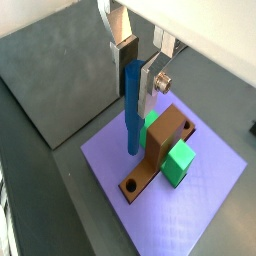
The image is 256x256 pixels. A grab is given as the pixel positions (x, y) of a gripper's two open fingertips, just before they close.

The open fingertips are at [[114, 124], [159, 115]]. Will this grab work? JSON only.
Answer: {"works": false, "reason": "finger_hits_object"}

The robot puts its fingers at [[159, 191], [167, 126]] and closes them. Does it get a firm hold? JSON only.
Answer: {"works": false, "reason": "finger_hits_object"}

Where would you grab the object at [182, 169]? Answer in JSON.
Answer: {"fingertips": [[140, 144], [188, 135]]}

